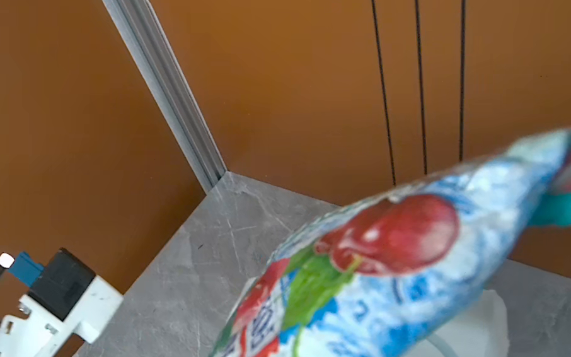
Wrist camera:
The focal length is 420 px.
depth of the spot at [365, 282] about 74 millimetres
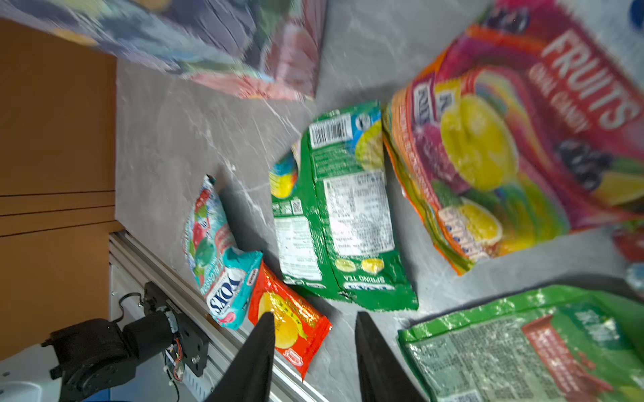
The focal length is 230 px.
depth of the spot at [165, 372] about 441 millimetres
